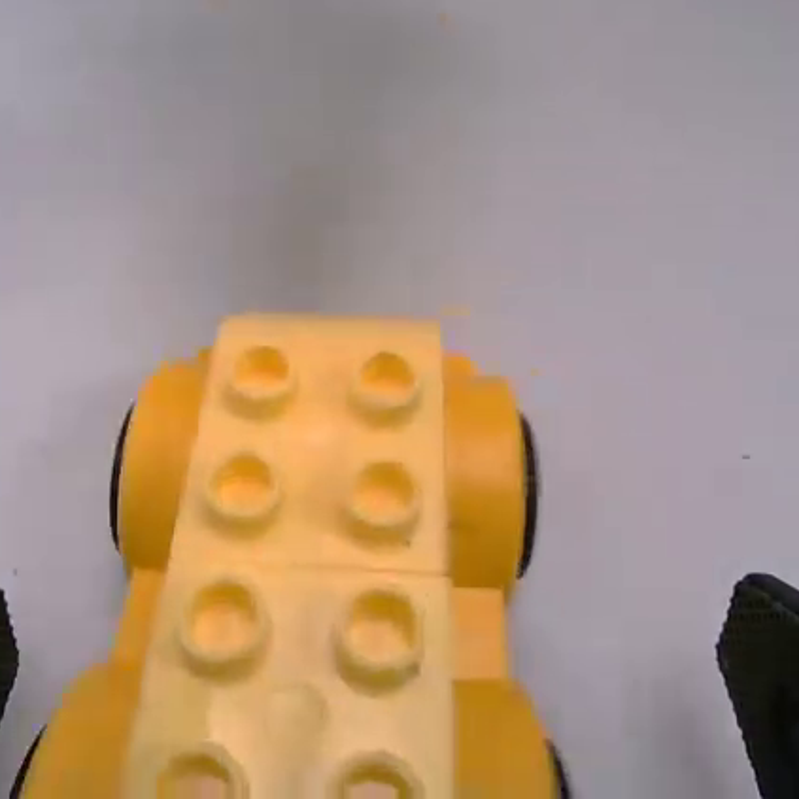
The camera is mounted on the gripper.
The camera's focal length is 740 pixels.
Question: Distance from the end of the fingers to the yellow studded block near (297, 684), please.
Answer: 2.1 cm

